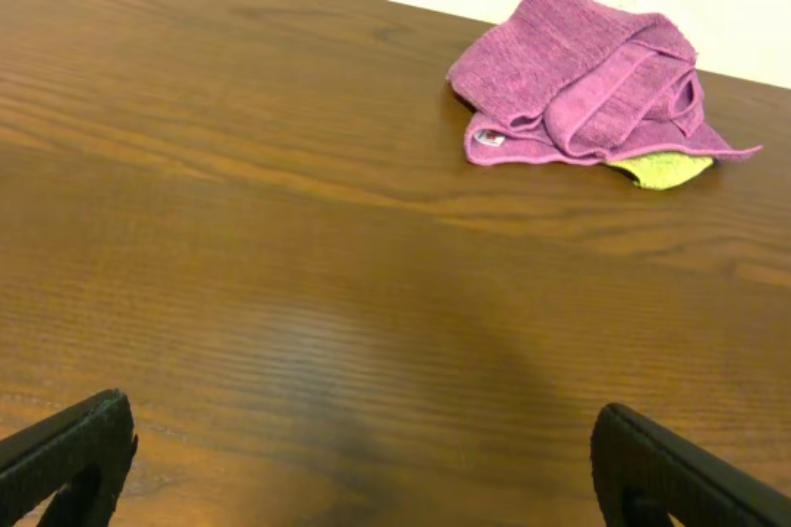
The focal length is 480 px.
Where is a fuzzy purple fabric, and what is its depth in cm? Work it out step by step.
Location: (577, 81)
Edges: (450, 81), (697, 81)
Size in the image = 697 − 450 = 247 px
True size ≈ 21.2 cm
Depth = focal length × true size / size in the image = 480 × 21.2 / 247 = 41.2 cm
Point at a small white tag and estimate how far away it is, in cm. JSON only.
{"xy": [489, 138], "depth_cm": 37.4}
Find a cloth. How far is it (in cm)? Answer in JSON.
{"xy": [662, 170], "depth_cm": 38.1}
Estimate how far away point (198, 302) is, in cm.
25.0
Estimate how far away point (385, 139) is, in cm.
36.9
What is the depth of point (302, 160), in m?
0.34
